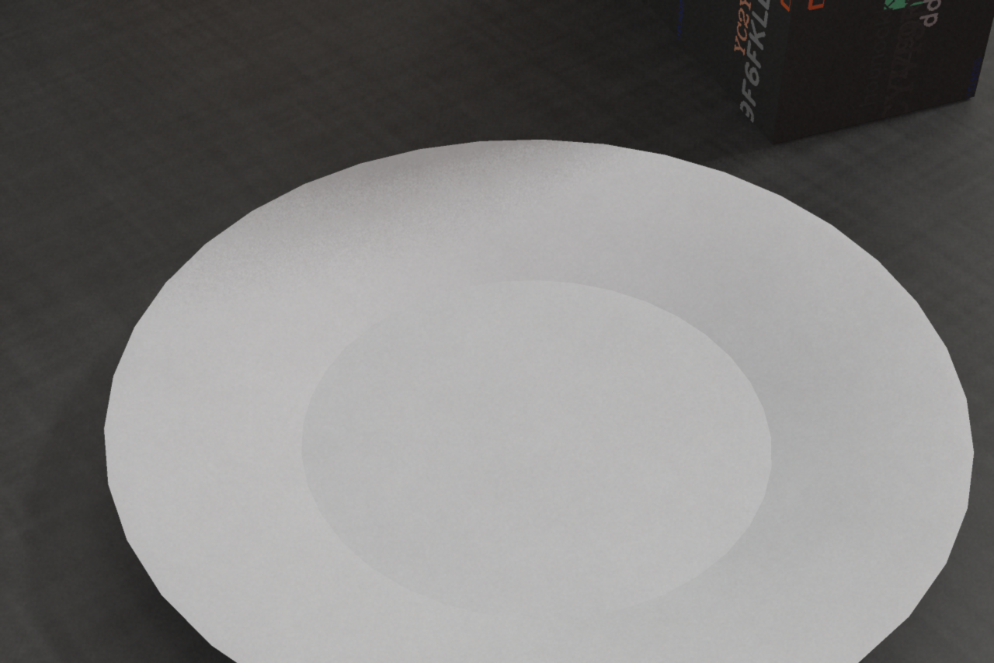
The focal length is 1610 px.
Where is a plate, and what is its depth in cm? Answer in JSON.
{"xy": [537, 421], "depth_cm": 32.0}
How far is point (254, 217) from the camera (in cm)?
34.9
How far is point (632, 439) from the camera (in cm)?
31.7
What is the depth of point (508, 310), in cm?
34.5
